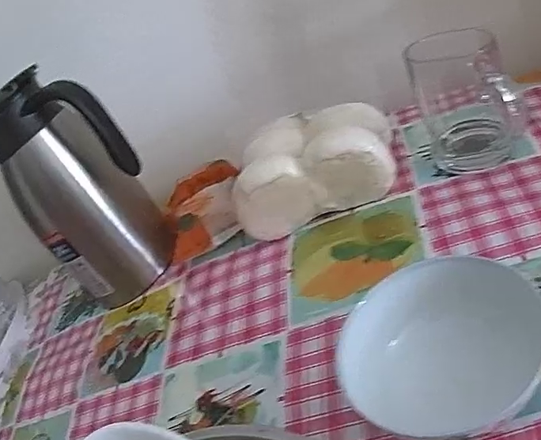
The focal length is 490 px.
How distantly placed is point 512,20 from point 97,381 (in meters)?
0.614

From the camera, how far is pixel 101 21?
1.834 feet

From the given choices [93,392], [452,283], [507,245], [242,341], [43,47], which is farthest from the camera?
[43,47]

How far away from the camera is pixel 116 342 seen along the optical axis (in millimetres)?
482

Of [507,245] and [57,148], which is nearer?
[507,245]

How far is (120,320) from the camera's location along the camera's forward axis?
1.682 feet

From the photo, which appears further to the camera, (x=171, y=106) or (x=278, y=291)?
(x=171, y=106)

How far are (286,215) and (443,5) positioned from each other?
324mm

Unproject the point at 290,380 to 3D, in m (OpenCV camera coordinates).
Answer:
(0.012, 0.111, 0.326)

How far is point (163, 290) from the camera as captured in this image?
50.7cm

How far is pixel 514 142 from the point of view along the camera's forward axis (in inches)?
15.40

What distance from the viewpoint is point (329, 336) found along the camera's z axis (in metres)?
0.341

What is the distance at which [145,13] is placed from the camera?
554 mm

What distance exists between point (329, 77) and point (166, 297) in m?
0.322

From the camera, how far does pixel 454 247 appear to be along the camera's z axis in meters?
0.343

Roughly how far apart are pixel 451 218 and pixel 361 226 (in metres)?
0.079

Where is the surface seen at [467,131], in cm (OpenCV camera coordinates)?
(16.8, -8.5, 40.5)

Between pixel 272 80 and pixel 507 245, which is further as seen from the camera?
pixel 272 80

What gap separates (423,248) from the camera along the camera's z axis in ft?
1.171

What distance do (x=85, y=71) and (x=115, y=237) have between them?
25.1 cm

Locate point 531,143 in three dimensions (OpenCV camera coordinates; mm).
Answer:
(236, -83, 408)

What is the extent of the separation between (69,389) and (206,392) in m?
0.204

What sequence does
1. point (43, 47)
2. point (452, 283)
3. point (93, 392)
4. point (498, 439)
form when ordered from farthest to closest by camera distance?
point (43, 47)
point (93, 392)
point (452, 283)
point (498, 439)
